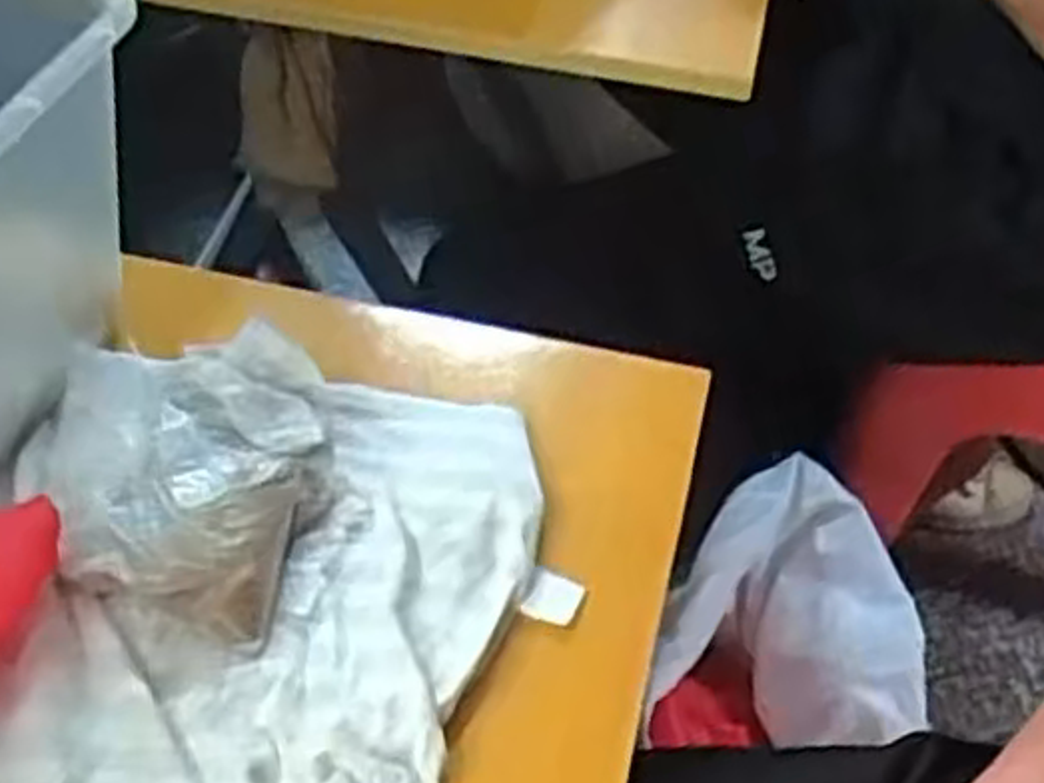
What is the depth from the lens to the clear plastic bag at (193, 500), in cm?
47.9
